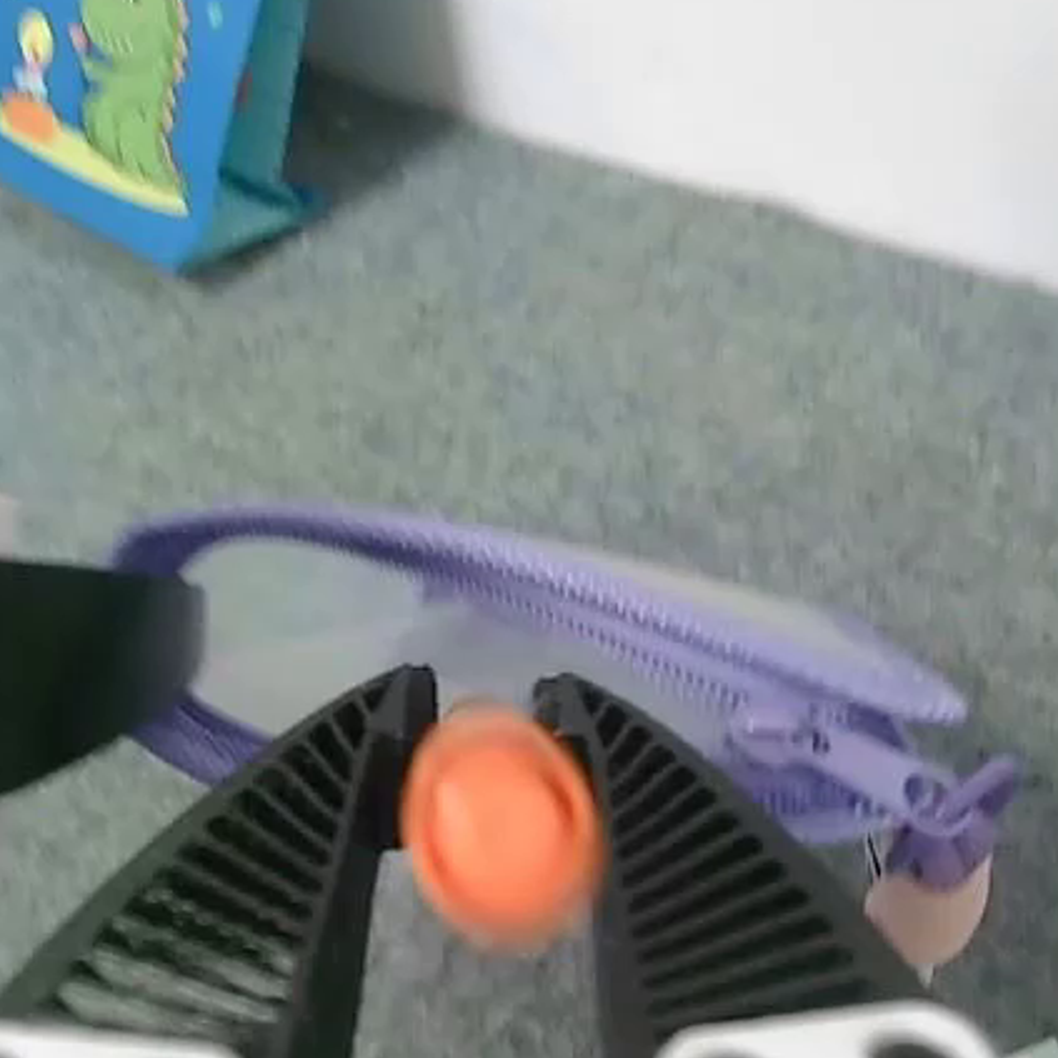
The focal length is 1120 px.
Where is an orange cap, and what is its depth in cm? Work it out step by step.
Pixel: (496, 826)
Opposite edges: (403, 826), (599, 826)
Span in pixels = 599 − 403 = 196 px
True span ≈ 1.8 cm
Depth = focal length × true span ÷ span in pixels = 1120 × 1.8 ÷ 196 = 10.3 cm
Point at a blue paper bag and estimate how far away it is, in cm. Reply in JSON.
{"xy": [133, 58], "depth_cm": 49.6}
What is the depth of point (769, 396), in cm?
41.2
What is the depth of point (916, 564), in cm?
35.6
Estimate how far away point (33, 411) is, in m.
0.461
